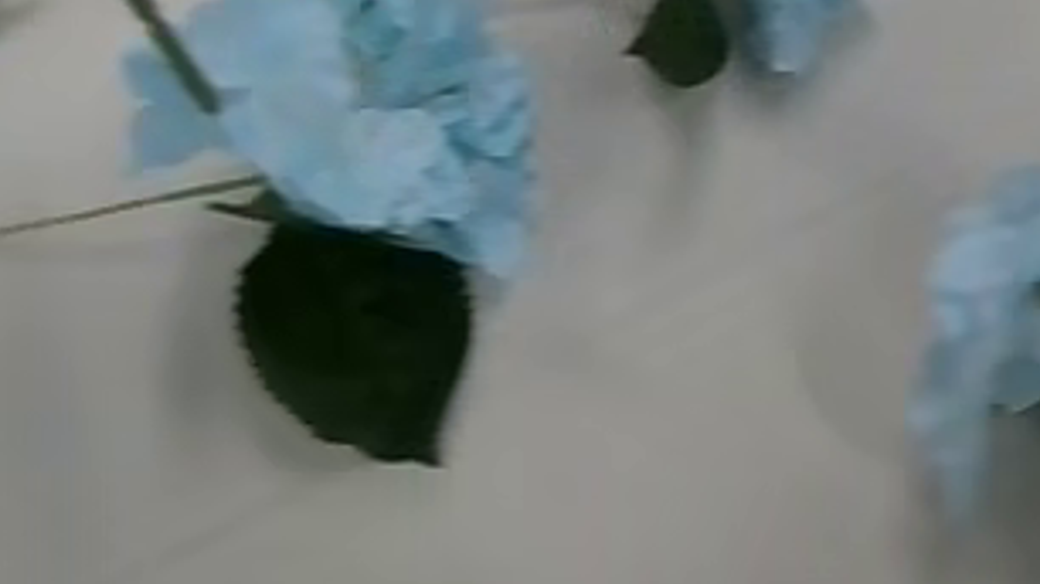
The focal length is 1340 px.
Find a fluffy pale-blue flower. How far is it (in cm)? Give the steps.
Pixel: (392, 93)
Edges: (185, 32), (530, 137)
Span in pixels = √((530 − 185)² + (137 − 32)²) = 361 px
Physical span ≈ 13.3 cm
Depth = focal length × physical span ÷ span in pixels = 1340 × 13.3 ÷ 361 = 49.4 cm
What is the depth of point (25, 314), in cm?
56.2
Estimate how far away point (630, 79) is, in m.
0.545
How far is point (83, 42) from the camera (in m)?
0.642
